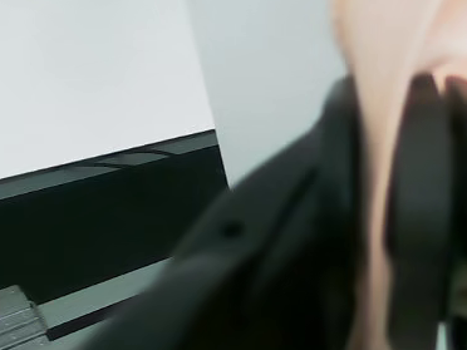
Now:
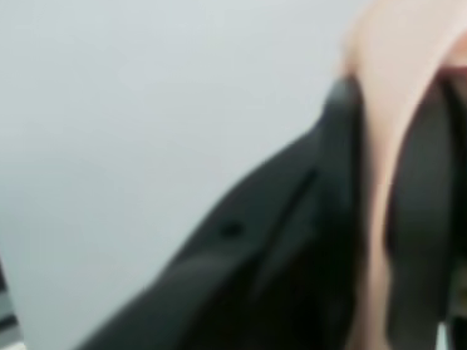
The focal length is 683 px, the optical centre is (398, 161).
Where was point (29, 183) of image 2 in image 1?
[263, 132]
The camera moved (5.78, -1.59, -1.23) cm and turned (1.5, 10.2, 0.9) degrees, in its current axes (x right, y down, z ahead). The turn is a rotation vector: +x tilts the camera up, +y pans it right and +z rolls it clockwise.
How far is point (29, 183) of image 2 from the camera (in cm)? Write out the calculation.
Match in image 1: (263, 132)
Lens distortion: small
With the camera's turn undone = (263, 132) rotated by (-1.5, -10.2, -0.9) degrees = (130, 152)
Parallax in x = 130 - 29 = 101 px
Pixels from centre = 130 - 398 = -268 px
Depth = (focal length * move right - pixels from centre * move ahead) / parallax = (683 * 5.78 - (-268) * (-1.23)) / 101 = (3947.74 - 329.64) / 101 = 3618.1 / 101 = 35.8 cm
